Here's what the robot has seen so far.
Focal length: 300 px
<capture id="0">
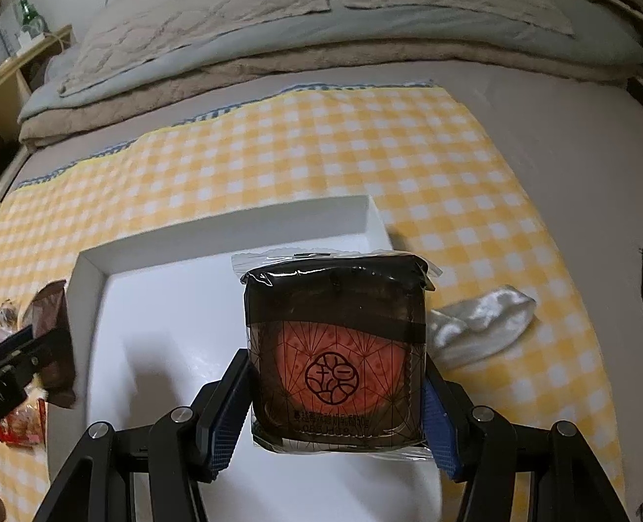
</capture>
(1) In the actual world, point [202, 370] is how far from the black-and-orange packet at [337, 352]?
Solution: That's roughly 184 millimetres.
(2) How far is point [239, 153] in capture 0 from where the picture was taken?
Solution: Depth: 372 millimetres.
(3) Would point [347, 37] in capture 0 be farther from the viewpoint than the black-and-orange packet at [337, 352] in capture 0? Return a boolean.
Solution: true
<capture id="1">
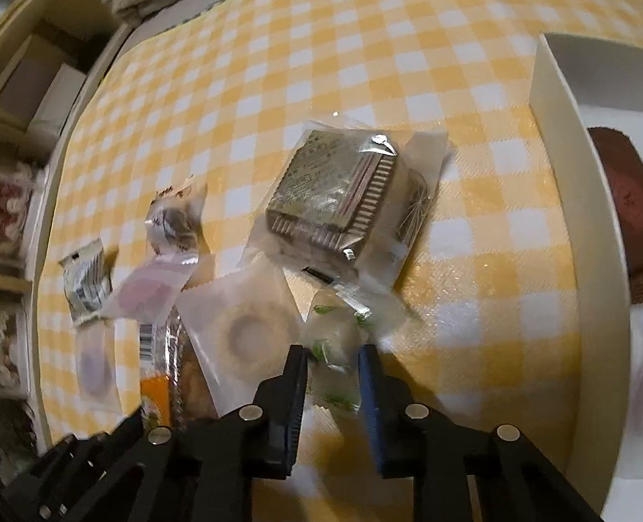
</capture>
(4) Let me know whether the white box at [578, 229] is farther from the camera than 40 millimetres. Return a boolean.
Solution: true
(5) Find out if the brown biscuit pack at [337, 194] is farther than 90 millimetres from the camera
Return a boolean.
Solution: true
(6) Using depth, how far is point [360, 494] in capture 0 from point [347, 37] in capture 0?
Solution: Around 724 millimetres, point to point.
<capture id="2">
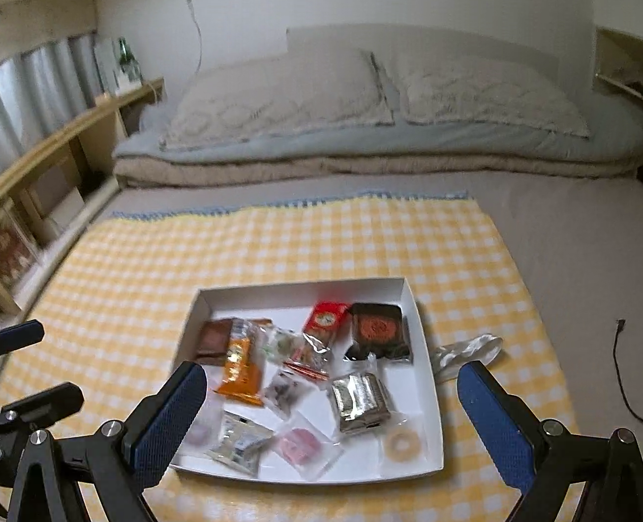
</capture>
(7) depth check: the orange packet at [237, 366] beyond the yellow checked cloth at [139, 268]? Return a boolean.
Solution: false
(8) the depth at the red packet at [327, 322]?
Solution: Its depth is about 404 millimetres.
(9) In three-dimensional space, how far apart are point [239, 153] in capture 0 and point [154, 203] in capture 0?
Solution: Roughly 130 millimetres in a straight line.
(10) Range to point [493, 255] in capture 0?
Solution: It's roughly 262 millimetres from the lens.
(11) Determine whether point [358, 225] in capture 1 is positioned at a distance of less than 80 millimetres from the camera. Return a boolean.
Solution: false
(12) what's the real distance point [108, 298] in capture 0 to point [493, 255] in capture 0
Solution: They're about 408 millimetres apart.
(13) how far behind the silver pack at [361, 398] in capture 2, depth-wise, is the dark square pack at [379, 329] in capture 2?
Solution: Just about 75 millimetres.
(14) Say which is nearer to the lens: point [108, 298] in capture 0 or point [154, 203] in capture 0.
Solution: Point [108, 298] in capture 0, by the look of it.
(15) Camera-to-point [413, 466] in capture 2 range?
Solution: The depth is 271 millimetres.
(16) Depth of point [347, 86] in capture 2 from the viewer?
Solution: Approximately 828 millimetres.
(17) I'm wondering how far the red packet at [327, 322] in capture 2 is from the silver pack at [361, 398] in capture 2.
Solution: About 123 millimetres.
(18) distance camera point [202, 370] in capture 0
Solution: I'd estimate 231 millimetres.
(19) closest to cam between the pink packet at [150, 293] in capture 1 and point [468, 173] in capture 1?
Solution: Should be point [468, 173] in capture 1.
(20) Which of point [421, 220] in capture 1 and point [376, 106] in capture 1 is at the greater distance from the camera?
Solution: That's point [376, 106] in capture 1.
